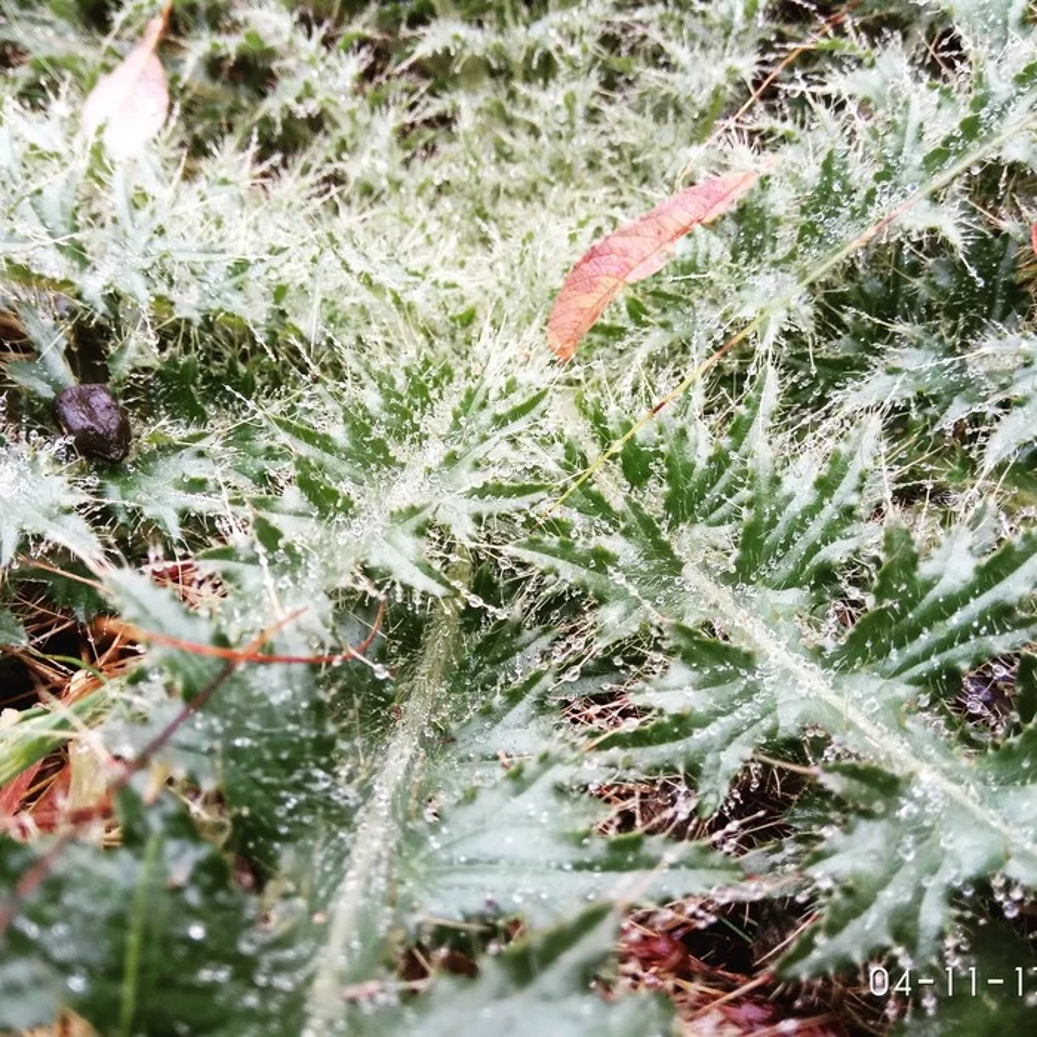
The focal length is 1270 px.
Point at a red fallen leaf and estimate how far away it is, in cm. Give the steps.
Pixel: (634, 257)
Edge pixels: (547, 331), (756, 174)
Apparent size = √((756 - 547)² + (331 - 174)²) = 261 px
Real size ≈ 5.0 cm
Depth = focal length · real size / apparent size = 1270 · 5.0 / 261 = 24.3 cm
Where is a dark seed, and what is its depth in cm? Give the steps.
Pixel: (94, 421)
Edge pixels: (67, 388), (125, 458)
Apparent size = √((125 - 67)² + (458 - 388)²) = 91 px
Real size ≈ 1.6 cm
Depth = focal length · real size / apparent size = 1270 · 1.6 / 91 = 22.3 cm
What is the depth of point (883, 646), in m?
0.197
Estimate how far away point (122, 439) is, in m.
0.228
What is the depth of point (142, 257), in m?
0.232
